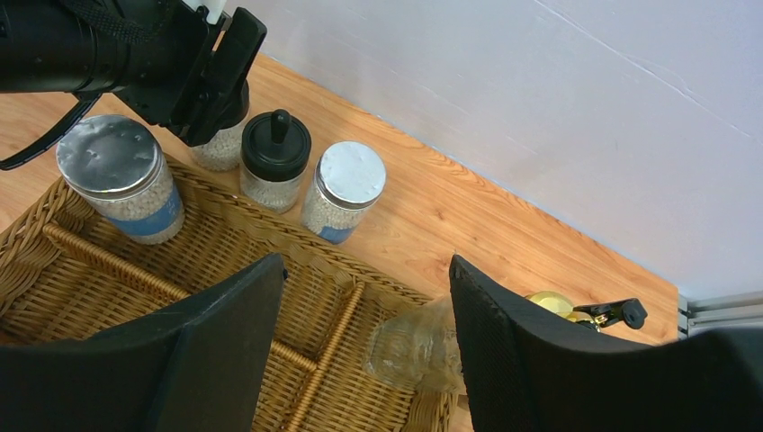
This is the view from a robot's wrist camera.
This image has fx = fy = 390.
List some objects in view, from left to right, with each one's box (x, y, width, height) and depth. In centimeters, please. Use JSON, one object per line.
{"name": "wicker basket", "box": [0, 157, 454, 275], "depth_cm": 34.7}
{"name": "glass jar with silver lid", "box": [56, 115, 128, 129], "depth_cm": 24.9}
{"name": "glass jar with silver lid", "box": [301, 141, 85, 103], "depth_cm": 31.0}

